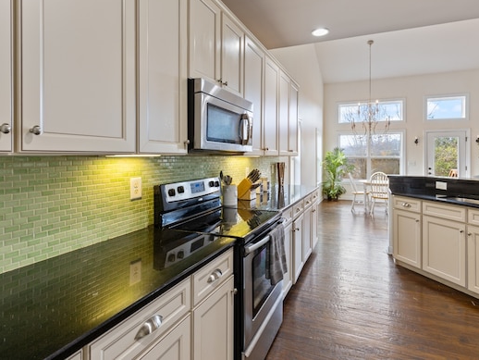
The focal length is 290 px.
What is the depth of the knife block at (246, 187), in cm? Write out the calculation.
Opposite edges: (245, 177), (245, 200)
Real span ≈ 21.0 cm
Apparent span = 200 - 177 = 23 px
Depth = focal length * real span / apparent span = 290 * 21.0 / 23 = 264.8 cm
